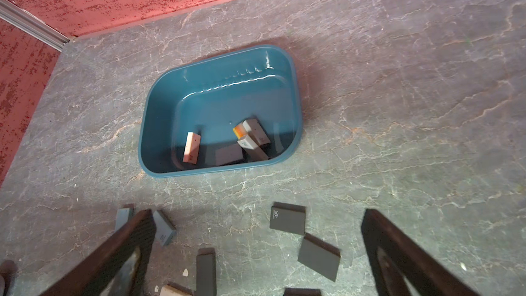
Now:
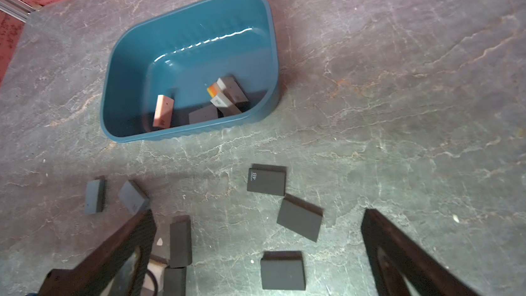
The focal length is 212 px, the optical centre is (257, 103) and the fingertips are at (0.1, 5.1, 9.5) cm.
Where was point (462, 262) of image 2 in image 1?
out of view
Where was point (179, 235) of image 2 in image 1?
[205, 267]
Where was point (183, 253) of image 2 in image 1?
[209, 286]
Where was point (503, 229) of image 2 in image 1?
[506, 279]
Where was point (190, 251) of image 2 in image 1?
[215, 284]
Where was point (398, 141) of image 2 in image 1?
[409, 189]
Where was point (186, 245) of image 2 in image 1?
[211, 278]
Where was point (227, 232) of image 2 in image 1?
[250, 267]
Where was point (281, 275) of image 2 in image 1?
out of view
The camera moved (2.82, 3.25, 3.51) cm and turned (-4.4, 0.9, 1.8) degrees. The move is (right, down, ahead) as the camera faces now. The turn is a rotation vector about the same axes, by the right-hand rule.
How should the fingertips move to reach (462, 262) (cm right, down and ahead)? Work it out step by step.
Match in image 1: out of view, so can't triangulate
Estimated depth ~ 18.6 cm
Right of the camera ~ 18.1 cm
Down from the camera ~ 13.1 cm
From the fingertips = (right, down, depth) - fingertips = (18.1, 13.1, 18.6) - (0.1, 5.1, 9.5) = (18.0, 8.0, 9.1) cm
If I closed now, would that point be between the fingertips? no
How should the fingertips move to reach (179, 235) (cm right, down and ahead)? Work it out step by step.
Match in image 1: (205, 267)
Lens distortion: small
Corrected for the turn = (205, 267) rotated by (4.4, -0.9, -1.8) degrees = (209, 244)
Parallax in x = 209 - 179 = 30 px
Pixels from centre = 209 - 257 = -48 px
Depth = (focal length * move right - pixels from centre * move ahead) / parallax = (212 * 2.82 - (-48) * 3.51) / 30 = (597.84 - (-168.48)) / 30 = 766.32 / 30 = 25.5 cm
Right of the camera ~ -9.4 cm
Down from the camera ~ 14.9 cm
From the fingertips = (right, down, depth) - fingertips = (-9.4, 14.9, 25.5) - (0.1, 5.1, 9.5) = (-9.5, 9.8, 16.0) cm
If I closed now, would that point be between the fingertips? no
